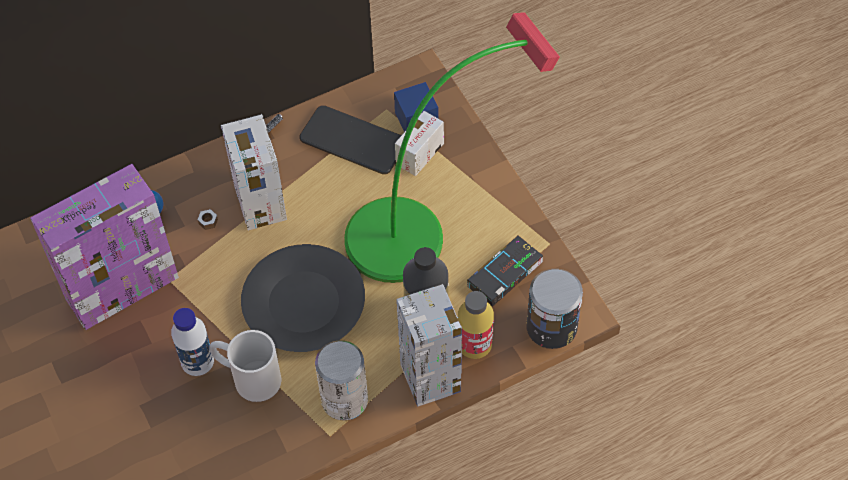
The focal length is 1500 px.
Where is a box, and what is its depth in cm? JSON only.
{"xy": [254, 172], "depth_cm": 215.9}
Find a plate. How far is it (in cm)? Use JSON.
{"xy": [303, 297], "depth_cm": 220.9}
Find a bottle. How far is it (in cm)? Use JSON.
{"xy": [476, 325], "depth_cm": 208.0}
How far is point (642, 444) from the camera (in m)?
3.039
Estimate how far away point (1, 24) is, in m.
2.336
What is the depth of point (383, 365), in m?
2.152
